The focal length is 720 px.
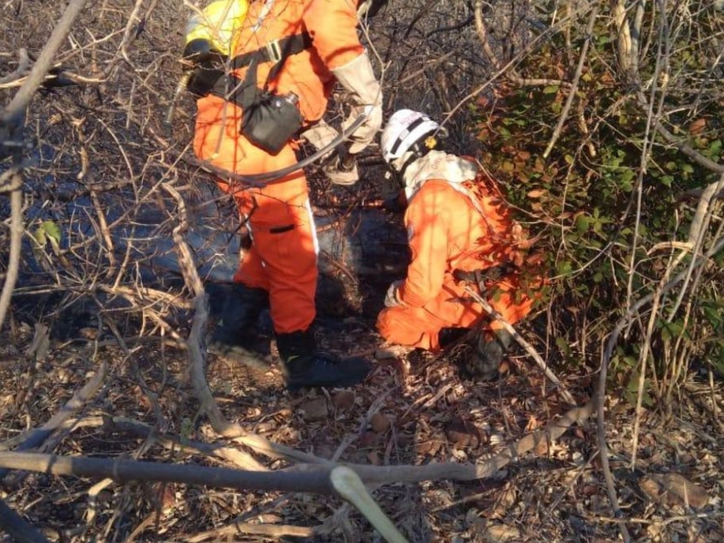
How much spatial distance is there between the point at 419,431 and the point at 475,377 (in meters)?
0.51

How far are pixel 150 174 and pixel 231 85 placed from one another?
0.69 m

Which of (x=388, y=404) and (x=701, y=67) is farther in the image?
(x=388, y=404)

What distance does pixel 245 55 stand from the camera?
3.50m

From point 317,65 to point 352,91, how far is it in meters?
0.33

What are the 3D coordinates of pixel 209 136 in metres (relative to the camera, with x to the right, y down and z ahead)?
(-0.76, -0.67, 3.61)

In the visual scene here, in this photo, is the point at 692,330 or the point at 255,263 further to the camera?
the point at 255,263

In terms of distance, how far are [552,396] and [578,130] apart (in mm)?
1286

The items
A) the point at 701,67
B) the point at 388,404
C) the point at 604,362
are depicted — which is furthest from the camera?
the point at 388,404

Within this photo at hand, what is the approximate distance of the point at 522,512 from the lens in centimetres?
287

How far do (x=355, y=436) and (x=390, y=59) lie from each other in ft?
8.18

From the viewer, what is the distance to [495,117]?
3.60 m

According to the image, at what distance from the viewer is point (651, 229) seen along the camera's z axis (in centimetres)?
309

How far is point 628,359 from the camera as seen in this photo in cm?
318

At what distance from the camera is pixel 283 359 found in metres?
3.89

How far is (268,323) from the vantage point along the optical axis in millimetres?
4332

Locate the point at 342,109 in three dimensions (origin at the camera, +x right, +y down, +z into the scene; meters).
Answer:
(-0.12, -1.03, 4.57)

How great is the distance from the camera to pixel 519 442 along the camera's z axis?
312cm

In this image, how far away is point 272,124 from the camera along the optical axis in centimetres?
349

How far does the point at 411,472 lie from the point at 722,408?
6.88 ft

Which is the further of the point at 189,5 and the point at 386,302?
the point at 386,302

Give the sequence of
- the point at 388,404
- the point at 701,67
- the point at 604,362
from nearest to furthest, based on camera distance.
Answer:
the point at 604,362
the point at 701,67
the point at 388,404

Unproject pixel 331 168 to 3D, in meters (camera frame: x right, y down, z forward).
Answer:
(-0.17, -0.58, 4.05)
